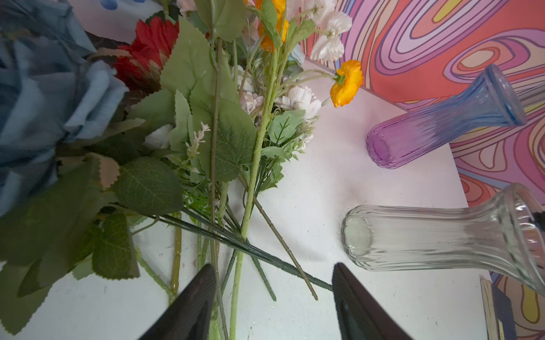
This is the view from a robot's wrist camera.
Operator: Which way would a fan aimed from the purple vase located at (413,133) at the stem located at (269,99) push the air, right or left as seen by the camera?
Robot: left
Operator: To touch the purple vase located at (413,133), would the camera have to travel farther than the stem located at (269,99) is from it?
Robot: yes
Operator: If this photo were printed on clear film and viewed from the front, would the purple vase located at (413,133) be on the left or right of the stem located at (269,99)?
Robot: right
